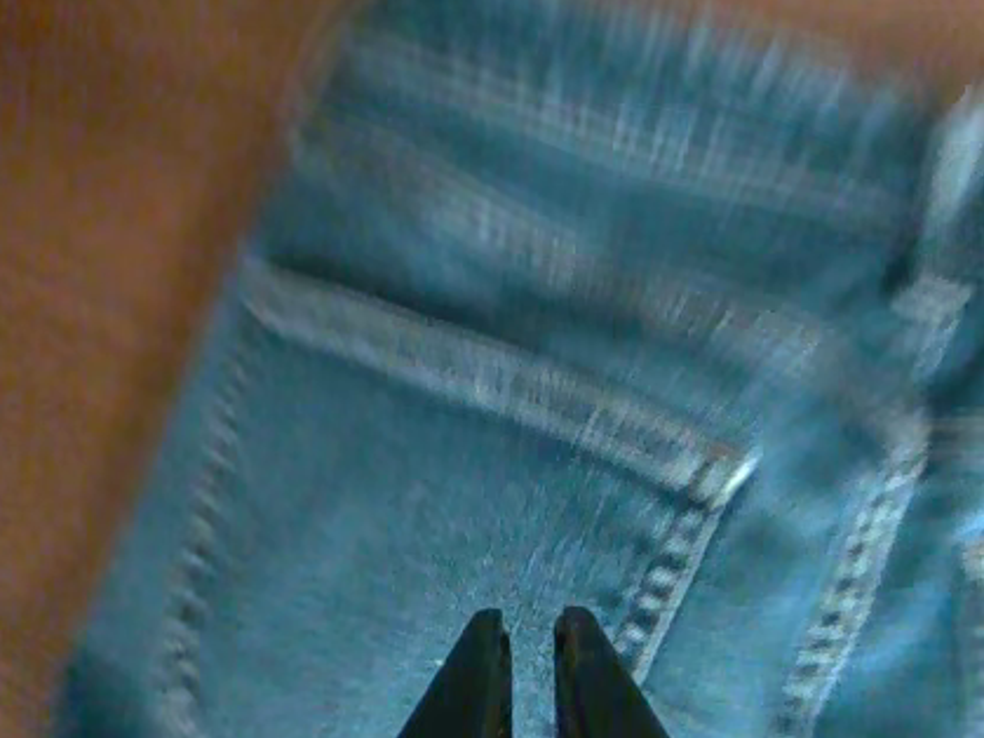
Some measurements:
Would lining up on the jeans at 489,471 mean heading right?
No.
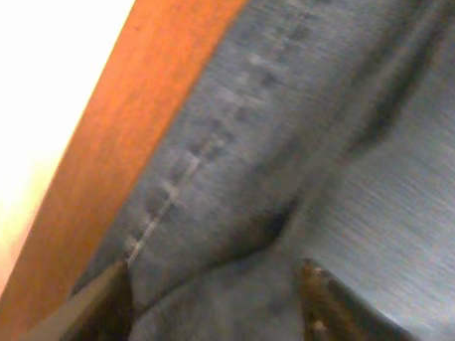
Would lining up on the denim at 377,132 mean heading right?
Yes.
